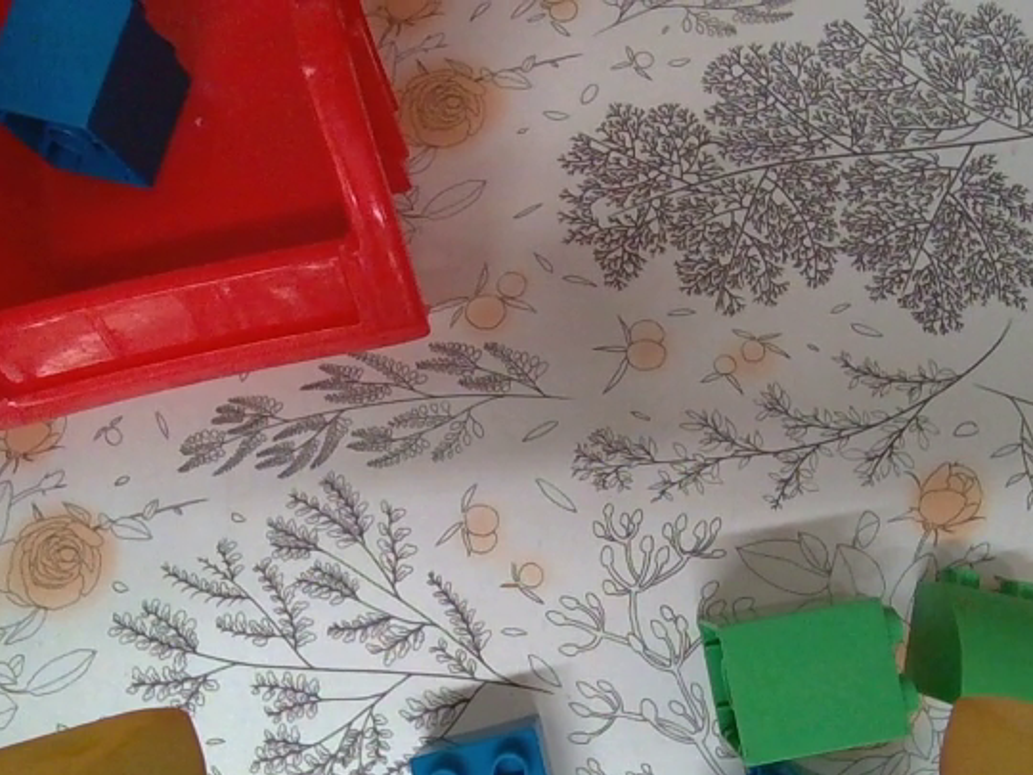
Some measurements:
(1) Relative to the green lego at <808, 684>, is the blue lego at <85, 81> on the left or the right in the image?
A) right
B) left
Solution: B
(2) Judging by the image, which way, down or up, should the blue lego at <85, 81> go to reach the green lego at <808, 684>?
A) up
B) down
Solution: B
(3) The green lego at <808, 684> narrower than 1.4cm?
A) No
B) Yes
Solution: A
